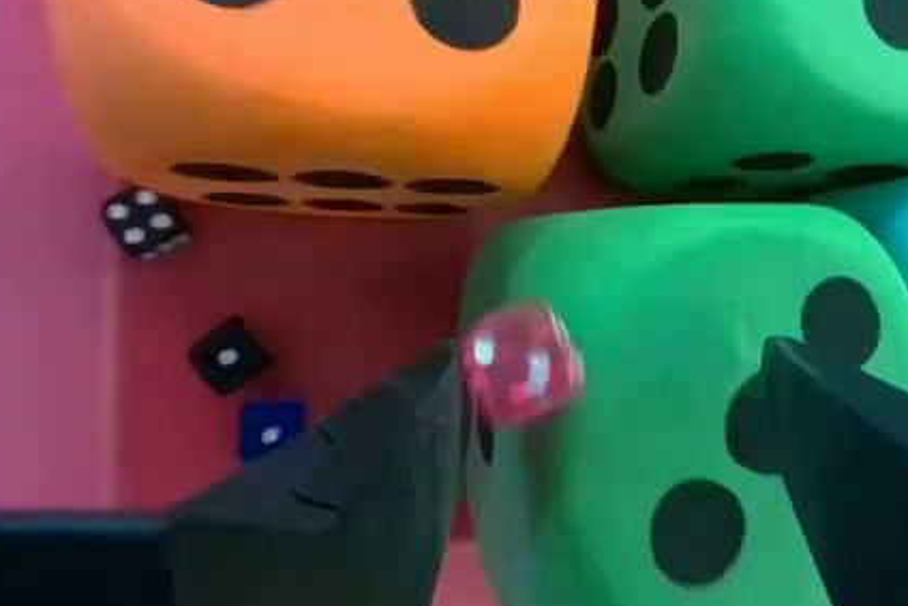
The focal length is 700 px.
The gripper backs away from the tiny pink die by moving to the right.
Which way the dice moves to reach the tiny pink die, left or right in the image: left.
